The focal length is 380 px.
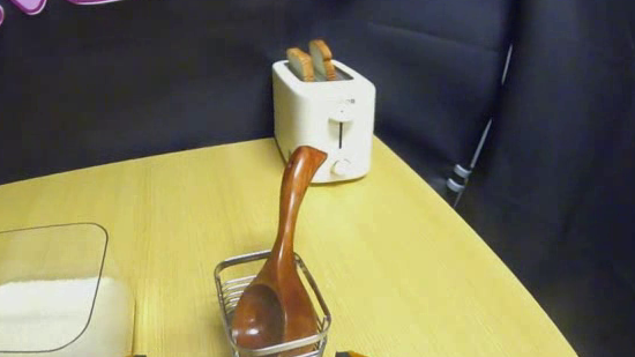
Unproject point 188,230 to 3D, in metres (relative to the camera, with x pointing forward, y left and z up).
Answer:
(0.469, 0.170, -0.078)

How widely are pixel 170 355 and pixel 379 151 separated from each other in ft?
1.68

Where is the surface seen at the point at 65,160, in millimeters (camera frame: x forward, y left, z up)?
(560, 448, 47)

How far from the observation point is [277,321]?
0.25 m

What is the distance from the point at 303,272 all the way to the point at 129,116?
0.45 metres

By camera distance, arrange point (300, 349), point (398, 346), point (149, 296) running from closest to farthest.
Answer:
point (300, 349)
point (398, 346)
point (149, 296)

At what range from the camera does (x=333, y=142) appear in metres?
0.53

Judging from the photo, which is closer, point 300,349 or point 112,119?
point 300,349

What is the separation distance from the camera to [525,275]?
63.4 cm

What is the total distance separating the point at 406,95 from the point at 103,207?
0.59 m

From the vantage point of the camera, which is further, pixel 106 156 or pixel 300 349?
pixel 106 156

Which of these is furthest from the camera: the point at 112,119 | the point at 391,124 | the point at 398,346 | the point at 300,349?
the point at 391,124

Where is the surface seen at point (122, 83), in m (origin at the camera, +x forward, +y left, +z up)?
(0.514, 0.297, 0.178)

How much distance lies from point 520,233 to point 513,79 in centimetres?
32.1

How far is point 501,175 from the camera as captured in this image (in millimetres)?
669

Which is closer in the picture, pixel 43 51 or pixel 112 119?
pixel 43 51

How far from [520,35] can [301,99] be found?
0.45 m

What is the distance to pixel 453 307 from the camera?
0.37 metres

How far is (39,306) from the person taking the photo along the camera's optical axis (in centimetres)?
29.7

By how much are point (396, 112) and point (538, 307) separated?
0.49 m

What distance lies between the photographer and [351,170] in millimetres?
563

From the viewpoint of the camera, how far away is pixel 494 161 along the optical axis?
2.228 ft

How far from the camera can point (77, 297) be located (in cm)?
32.1
